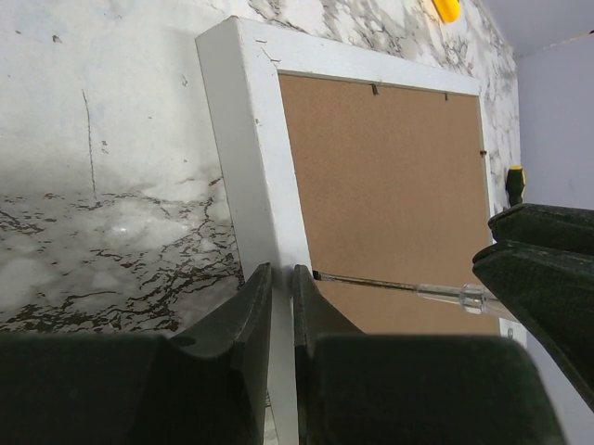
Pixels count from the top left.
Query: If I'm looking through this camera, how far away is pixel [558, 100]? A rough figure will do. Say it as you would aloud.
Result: sixty-five centimetres
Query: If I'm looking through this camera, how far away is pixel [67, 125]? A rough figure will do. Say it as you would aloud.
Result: eleven centimetres
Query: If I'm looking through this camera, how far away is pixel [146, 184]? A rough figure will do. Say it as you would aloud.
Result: thirteen centimetres
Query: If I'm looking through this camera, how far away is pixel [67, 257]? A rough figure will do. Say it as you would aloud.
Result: eleven centimetres
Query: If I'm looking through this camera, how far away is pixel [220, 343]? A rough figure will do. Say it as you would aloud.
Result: seven centimetres
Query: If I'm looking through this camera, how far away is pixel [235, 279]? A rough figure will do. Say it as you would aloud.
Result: sixteen centimetres
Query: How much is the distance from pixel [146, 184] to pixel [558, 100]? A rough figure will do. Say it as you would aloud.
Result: seventy-seven centimetres
